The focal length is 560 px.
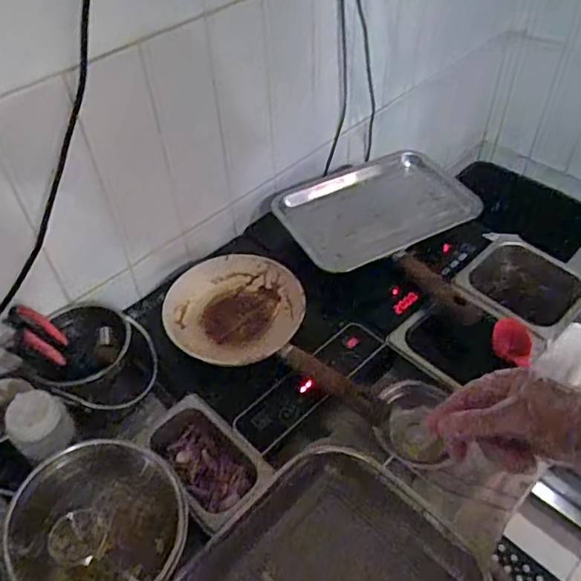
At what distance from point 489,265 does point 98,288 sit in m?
0.617

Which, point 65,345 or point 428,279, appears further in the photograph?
point 428,279

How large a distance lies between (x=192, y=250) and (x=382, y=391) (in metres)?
0.387

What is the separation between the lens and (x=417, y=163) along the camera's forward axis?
1.040 metres

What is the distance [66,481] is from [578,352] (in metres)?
0.765

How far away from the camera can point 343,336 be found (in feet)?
2.733

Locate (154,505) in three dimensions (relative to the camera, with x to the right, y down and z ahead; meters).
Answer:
(-0.164, 0.259, 0.679)

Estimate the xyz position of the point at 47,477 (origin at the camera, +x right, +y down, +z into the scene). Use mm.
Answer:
(-278, 213, 644)

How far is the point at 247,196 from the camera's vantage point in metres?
0.969

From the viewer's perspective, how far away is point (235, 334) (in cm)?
85.9

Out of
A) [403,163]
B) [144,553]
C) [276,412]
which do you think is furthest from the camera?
[403,163]

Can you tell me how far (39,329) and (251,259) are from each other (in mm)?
327

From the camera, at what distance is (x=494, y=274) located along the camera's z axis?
0.925 m

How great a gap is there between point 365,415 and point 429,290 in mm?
229

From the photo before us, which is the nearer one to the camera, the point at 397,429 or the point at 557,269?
the point at 397,429

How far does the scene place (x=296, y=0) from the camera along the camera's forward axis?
0.801 m

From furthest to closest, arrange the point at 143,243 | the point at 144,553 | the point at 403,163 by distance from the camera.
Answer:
the point at 403,163
the point at 143,243
the point at 144,553

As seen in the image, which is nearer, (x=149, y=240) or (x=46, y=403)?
(x=46, y=403)

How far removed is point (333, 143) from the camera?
1.066 metres

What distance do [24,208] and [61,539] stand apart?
38.6 centimetres

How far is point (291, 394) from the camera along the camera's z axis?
780 millimetres

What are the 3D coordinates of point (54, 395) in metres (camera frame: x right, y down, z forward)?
(-0.290, 0.129, 0.693)

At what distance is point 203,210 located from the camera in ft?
3.004
